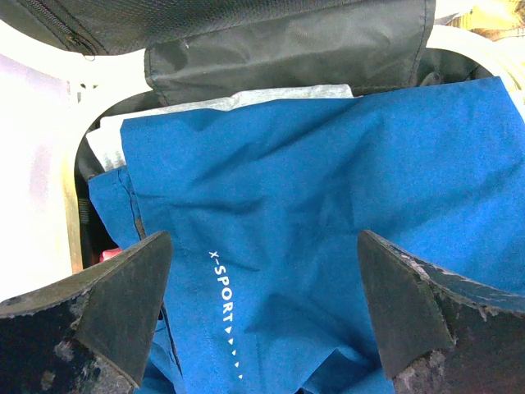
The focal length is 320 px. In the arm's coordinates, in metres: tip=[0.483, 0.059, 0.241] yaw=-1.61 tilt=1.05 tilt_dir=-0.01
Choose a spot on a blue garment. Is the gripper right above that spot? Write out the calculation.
Blue garment: pixel (263, 192)
Where the gripper would land: (271, 244)
Gap right in the picture: about -0.005 m
Gap up in the picture: about 0.041 m
Picture right, in the arm's axes = (cos(yaw), sin(yaw)) = (cos(-1.61), sin(-1.61)) = (-0.039, -0.999)
Picture up, in the arm's axes = (-sin(yaw), cos(yaw)) = (0.999, -0.039)
Move = gap right * picture right + gap up * picture up = -0.005 * (-0.039, -0.999) + 0.041 * (0.999, -0.039) = (0.041, 0.003) m
New position = tip + move = (0.483, 0.059) + (0.041, 0.003) = (0.524, 0.062) m
Distance to move = sqrt(0.041^2 + 0.003^2) = 0.041 m
Lined up (within 0.02 m)? 0.041 >= 0.02, so no
